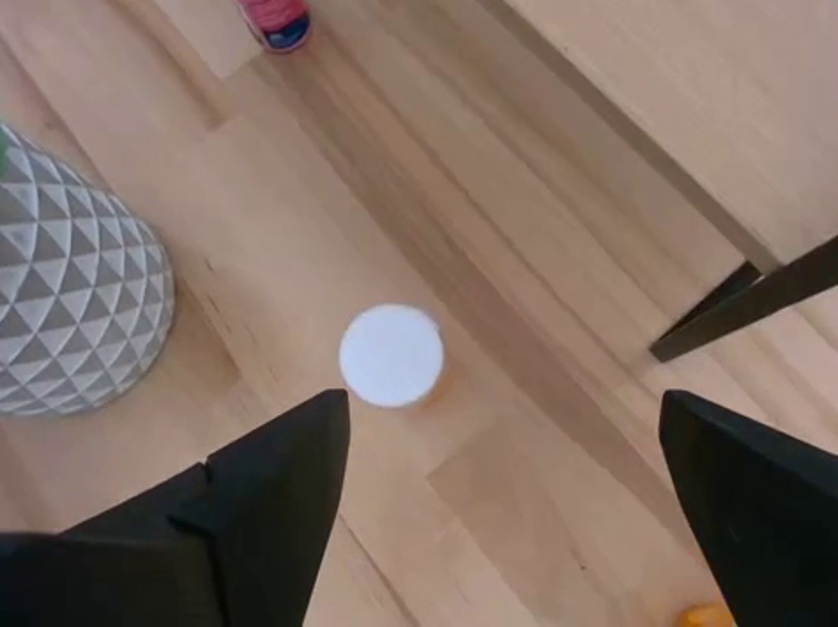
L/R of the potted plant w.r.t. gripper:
left
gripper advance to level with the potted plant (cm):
12
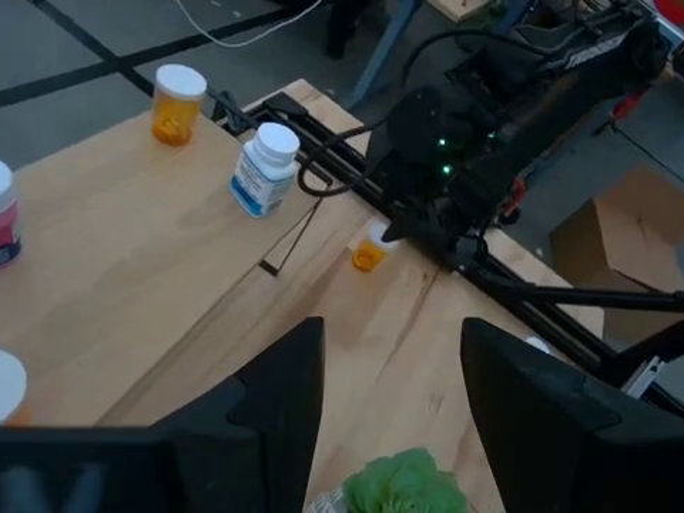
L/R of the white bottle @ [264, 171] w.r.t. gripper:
left
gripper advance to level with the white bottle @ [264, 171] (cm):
32
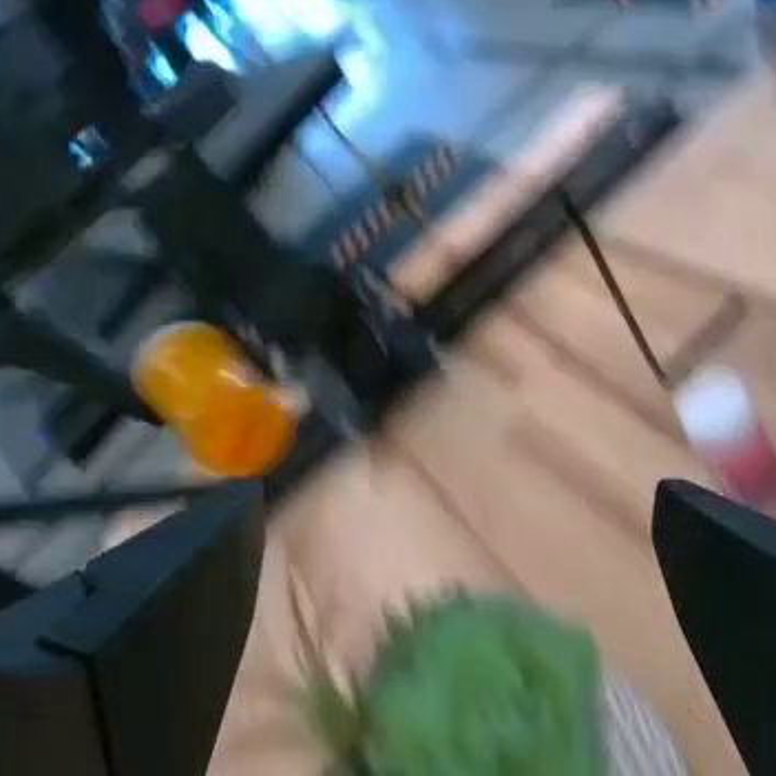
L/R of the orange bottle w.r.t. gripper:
left
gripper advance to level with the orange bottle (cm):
17
